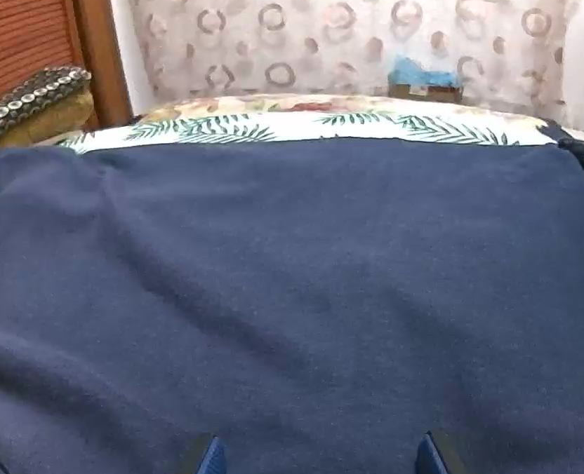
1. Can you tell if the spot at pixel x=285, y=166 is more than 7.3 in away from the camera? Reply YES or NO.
YES
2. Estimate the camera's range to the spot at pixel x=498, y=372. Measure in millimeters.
115 mm
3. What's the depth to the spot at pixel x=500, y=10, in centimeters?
168.0 cm
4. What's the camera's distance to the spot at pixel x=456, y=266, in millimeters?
159 mm
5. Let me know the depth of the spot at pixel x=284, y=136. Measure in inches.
13.7 in
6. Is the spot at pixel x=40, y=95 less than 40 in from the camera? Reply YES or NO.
YES
